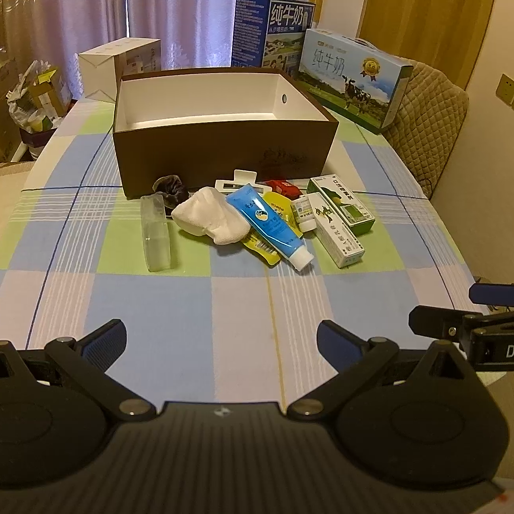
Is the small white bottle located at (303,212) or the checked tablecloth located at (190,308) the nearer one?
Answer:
the checked tablecloth
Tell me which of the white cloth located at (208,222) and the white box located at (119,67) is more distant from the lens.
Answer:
the white box
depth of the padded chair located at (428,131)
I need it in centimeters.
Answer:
79.6 centimeters
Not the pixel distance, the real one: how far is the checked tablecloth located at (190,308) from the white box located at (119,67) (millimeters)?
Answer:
597 millimeters
